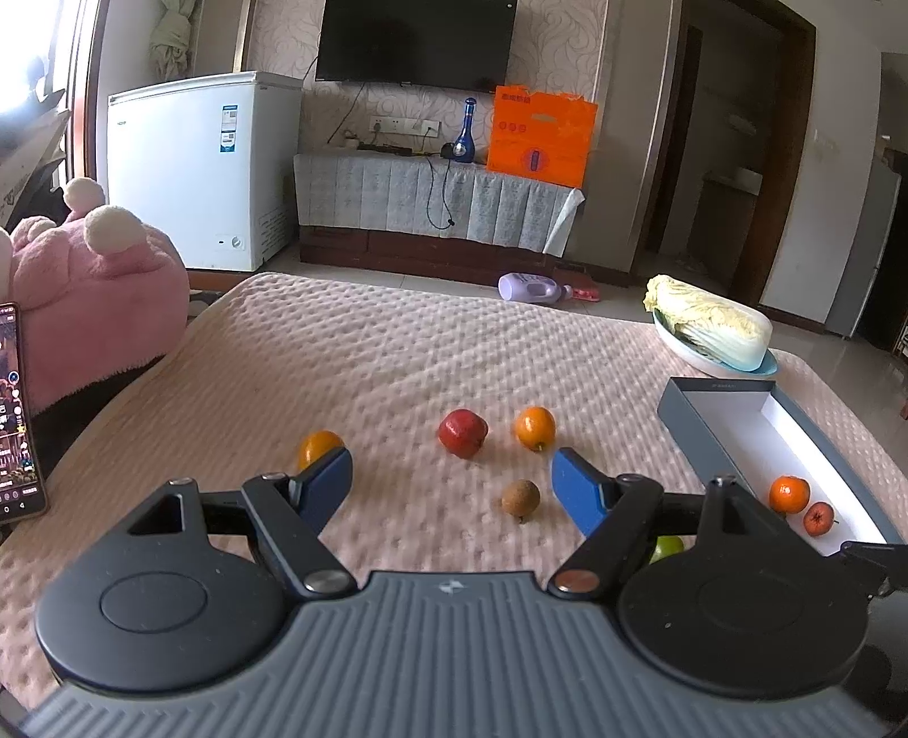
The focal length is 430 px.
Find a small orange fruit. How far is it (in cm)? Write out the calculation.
Position in the image: (534, 426)
Endpoints: (524, 410), (547, 446)
Size in pixels = sqrt((547 - 524)**2 + (446 - 410)**2) = 43 px
Real size ~ 3.3 cm
Distance = focal length * real size / size in pixels = 430 * 3.3 / 43 = 33.0 cm
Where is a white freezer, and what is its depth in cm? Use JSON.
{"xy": [200, 155], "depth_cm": 135.1}
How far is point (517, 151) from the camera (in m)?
1.583
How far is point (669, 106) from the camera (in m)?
1.717
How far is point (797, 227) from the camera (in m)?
1.959
